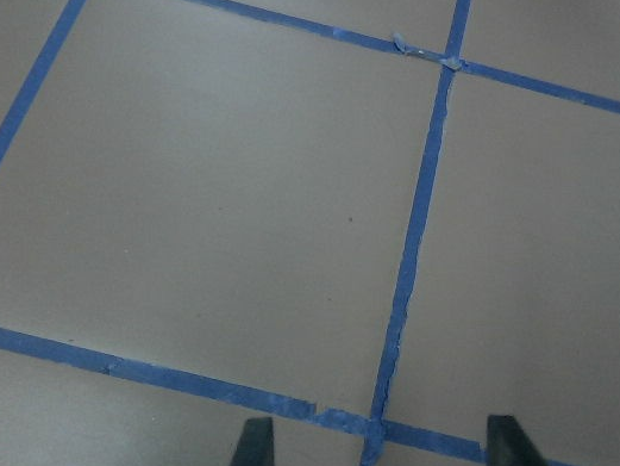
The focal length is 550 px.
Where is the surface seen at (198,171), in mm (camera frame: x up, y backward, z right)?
(36, -329, -66)

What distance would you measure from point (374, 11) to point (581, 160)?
171 millimetres

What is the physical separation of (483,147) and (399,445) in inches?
7.42

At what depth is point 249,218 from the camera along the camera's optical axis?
32.0 cm

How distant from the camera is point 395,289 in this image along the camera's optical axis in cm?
31.0

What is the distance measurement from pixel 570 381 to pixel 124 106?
0.998 feet

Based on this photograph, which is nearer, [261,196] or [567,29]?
[261,196]

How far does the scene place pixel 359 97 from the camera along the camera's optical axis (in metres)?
0.355

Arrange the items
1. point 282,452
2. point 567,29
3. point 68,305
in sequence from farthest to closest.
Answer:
point 567,29, point 68,305, point 282,452

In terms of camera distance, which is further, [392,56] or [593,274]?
[392,56]

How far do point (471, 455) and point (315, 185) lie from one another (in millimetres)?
172

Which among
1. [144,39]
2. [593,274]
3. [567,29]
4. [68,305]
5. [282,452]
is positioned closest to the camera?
[282,452]

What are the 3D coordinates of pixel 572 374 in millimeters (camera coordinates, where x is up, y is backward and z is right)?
(-78, -298, 146)

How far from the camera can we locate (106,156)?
1.079ft

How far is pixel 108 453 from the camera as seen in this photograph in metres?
0.271

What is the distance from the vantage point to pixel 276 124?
0.344 metres

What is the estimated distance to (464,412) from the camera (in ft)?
0.942

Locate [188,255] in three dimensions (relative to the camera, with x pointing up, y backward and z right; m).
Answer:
(-0.013, -0.310, -0.067)

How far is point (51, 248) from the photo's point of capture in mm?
307

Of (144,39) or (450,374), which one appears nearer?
(450,374)

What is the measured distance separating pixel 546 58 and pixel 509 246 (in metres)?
0.145

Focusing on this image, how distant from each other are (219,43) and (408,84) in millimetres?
126

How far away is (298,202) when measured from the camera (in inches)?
12.82
